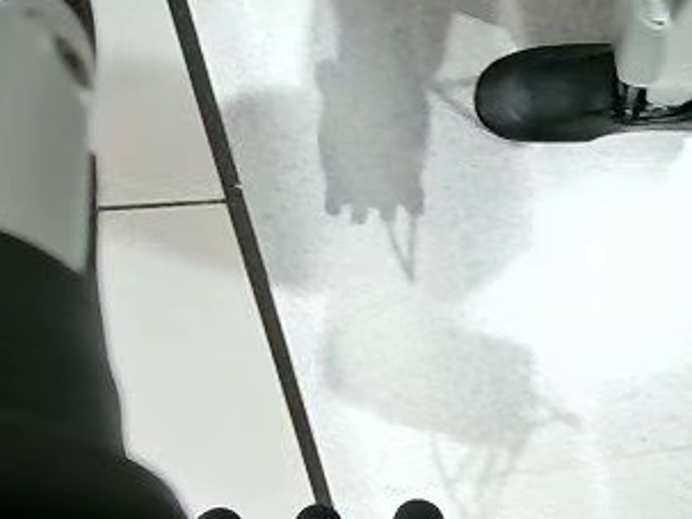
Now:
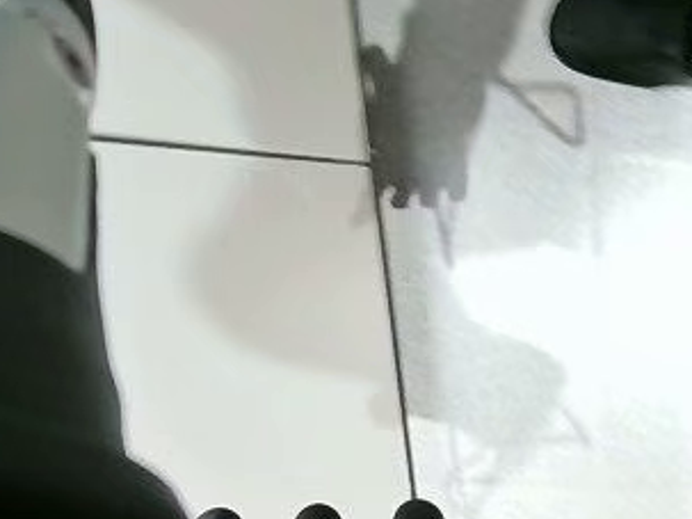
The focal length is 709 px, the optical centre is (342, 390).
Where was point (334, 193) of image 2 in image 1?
[190, 231]
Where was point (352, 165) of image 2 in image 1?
[211, 204]
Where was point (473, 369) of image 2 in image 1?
[369, 380]
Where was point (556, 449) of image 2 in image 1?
[459, 446]
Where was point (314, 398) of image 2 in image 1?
[185, 439]
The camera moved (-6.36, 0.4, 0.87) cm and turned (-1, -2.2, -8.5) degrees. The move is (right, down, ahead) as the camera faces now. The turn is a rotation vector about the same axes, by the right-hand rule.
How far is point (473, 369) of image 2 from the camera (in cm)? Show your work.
In image 1: (369, 380)
Lens distortion: small
Corrected for the turn = (369, 380) rotated by (1, 2.2, 8.5) degrees = (398, 374)
Disparity in x = 398 - 473 = -75 px
Pixels from centre = 398 - 342 = 56 px
Depth = (focal length * move right - pixels from centre * move ahead) / disparity = (709 * (-6.36) - 56 * 0.87) / (-75) = (-4509.24 - 48.72) / (-75) = -4557.96 / (-75) = 60.8 cm
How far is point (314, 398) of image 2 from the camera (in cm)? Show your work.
In image 1: (185, 439)
Lens distortion: small
Corrected for the turn = (185, 439) rotated by (1, 2.2, 8.5) degrees = (209, 405)
Disparity in x = 209 - 314 = -105 px
Pixels from centre = 209 - 342 = -133 px
Depth = (focal length * move right - pixels from centre * move ahead) / disparity = (709 * (-6.36) - (-133) * 0.87) / (-105) = (-4509.24 - (-115.71)) / (-105) = -4393.53 / (-105) = 41.8 cm
